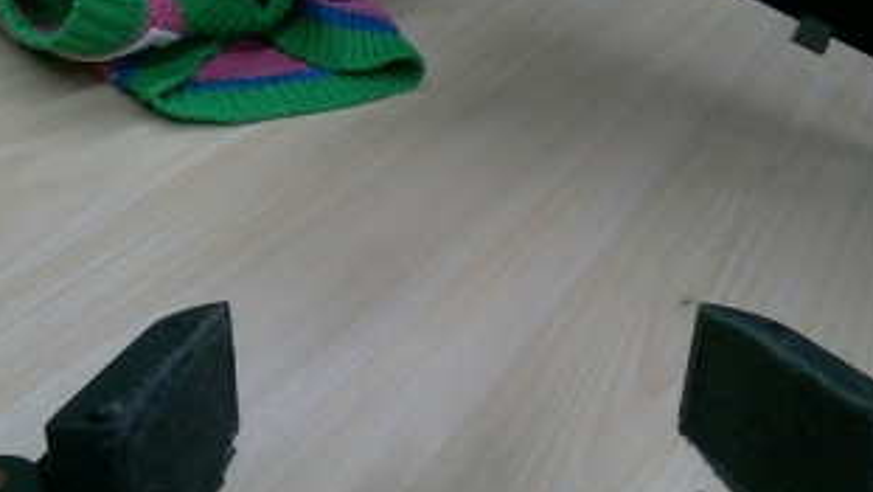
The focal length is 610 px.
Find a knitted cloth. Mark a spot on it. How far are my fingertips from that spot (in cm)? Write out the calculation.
Where the fingertips would meet: at (459, 341), depth ≈ 11.4 cm
Knitted cloth: at (234, 40), depth ≈ 23.4 cm
Forward = object depth − fingertip depth = 23.4 − 11.4 = 12.0 cm
Right of the fingertips ≈ -7.6 cm
Down from the fingertips ≈ -10.8 cm
Distance = √(forward² + right² + down²) = √(12.0² + (-7.6)² + (-10.8)²) = 17.8 cm
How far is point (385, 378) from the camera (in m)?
0.165
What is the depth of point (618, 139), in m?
0.263
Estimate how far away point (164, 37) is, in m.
0.203
